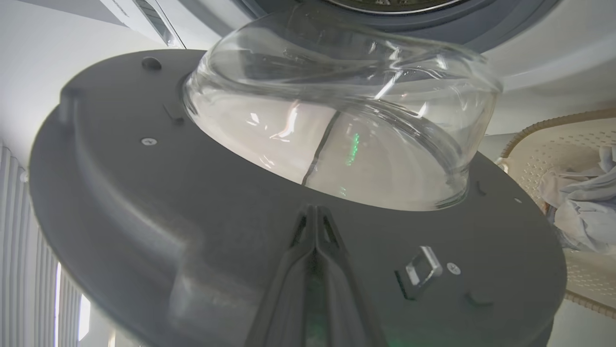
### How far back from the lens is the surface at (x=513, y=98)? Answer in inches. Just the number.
14.2

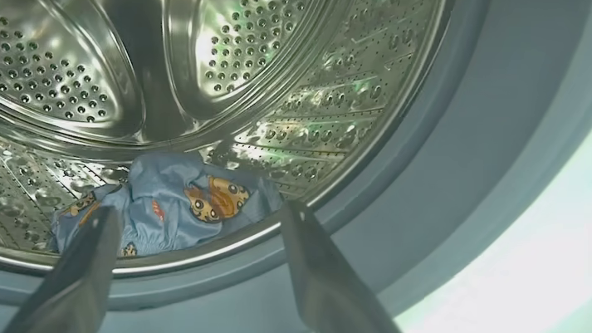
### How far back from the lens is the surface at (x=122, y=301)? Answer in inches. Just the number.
8.8

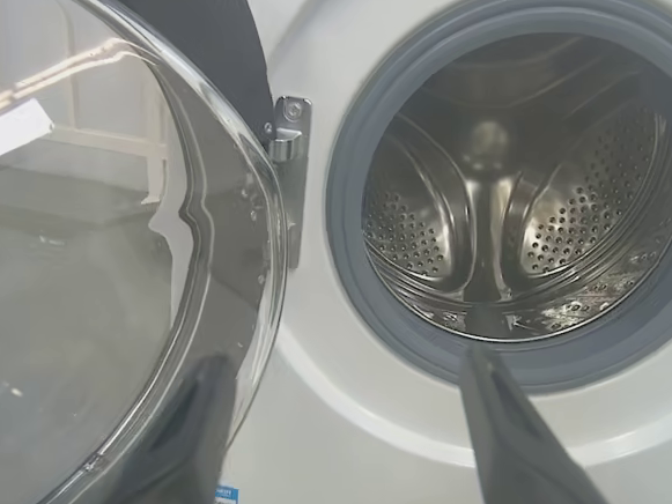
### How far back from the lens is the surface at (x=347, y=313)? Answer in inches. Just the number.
19.4

